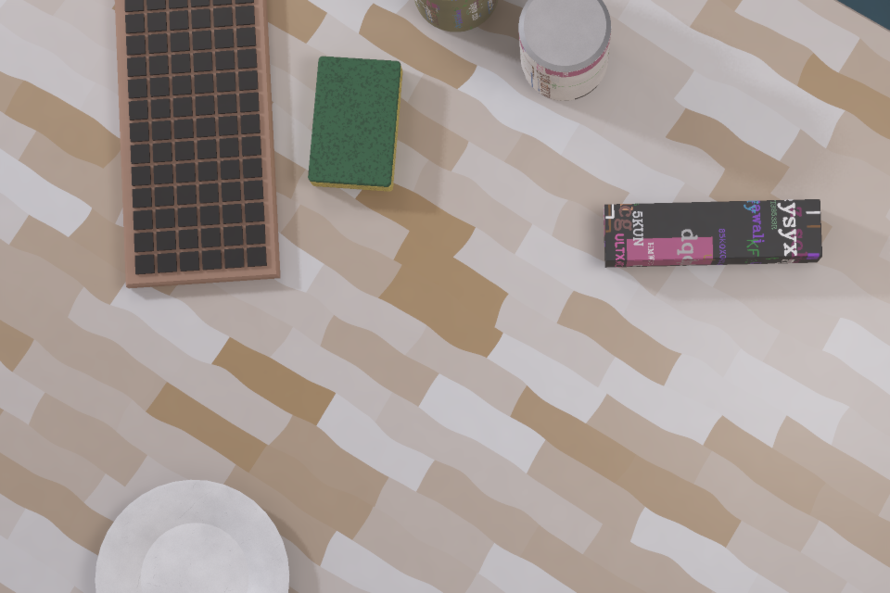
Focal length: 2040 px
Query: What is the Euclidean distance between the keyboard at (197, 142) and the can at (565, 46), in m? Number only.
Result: 0.33
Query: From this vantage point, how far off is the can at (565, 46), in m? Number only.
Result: 1.63
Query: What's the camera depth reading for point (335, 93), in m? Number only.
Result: 1.72
